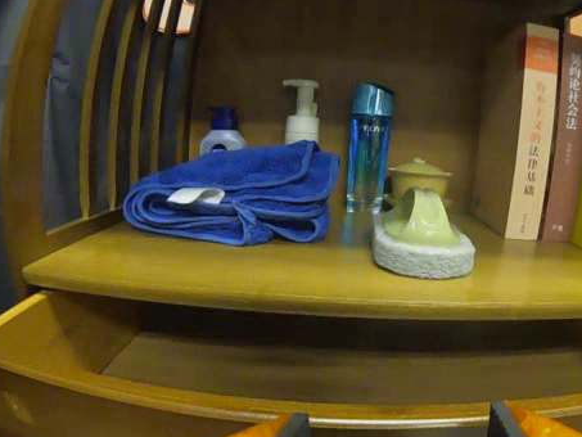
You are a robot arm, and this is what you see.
How far into the scene is the spot at pixel (442, 309), counting from the camera?
9.2 inches
Does the fragile-looking teapot @ (423, 220) fall at a range of less than 20 inches from the camera?
Yes
Between the fragile-looking teapot @ (423, 220) and the soft towel @ (237, 192), how far is it?
6.5 inches
nearer the camera? the soft towel @ (237, 192) or the spot at pixel (211, 55)
The soft towel @ (237, 192)
How much further from the lens than the spot at pixel (257, 226) is the spot at pixel (132, 171)?
4.1 inches
